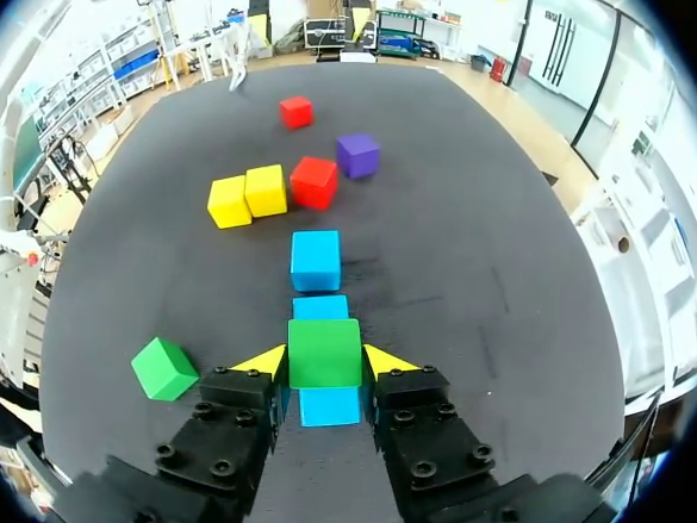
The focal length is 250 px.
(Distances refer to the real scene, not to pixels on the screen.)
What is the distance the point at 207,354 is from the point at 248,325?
0.037 metres

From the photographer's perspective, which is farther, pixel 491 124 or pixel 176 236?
pixel 491 124

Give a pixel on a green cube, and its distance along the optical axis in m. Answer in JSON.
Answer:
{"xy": [324, 353], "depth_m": 0.094}

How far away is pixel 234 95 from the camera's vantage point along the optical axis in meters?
0.332

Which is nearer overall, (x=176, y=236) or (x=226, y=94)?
(x=176, y=236)

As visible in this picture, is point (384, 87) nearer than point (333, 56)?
Yes

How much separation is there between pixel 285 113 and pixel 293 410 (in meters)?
0.304

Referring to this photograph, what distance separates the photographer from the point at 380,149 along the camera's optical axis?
0.845ft

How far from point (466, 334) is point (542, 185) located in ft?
0.852

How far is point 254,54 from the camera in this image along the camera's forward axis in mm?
2506

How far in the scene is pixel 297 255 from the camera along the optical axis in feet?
0.501

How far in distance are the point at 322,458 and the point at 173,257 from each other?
19.3cm

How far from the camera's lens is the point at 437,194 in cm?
22.7

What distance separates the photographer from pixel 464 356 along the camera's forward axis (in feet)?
0.506

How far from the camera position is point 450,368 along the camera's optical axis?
15.0cm

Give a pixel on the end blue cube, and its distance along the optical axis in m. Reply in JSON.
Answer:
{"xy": [328, 405], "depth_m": 0.112}

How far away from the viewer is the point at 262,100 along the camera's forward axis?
0.317m

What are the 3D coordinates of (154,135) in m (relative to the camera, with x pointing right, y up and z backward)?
(-0.315, 0.208, -0.281)

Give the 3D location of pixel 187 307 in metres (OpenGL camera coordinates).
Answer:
(-0.120, -0.036, -0.159)
